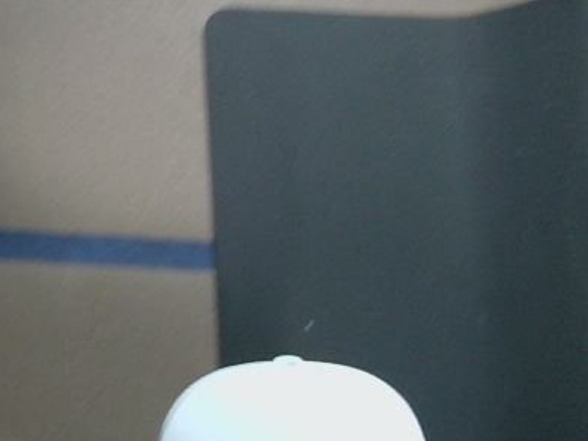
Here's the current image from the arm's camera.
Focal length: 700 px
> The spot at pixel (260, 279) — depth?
roughly 0.230 m
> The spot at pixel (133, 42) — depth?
roughly 0.240 m
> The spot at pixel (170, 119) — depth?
roughly 0.237 m
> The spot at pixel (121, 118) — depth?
roughly 0.232 m
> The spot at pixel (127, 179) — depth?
roughly 0.227 m
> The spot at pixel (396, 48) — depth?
roughly 0.264 m
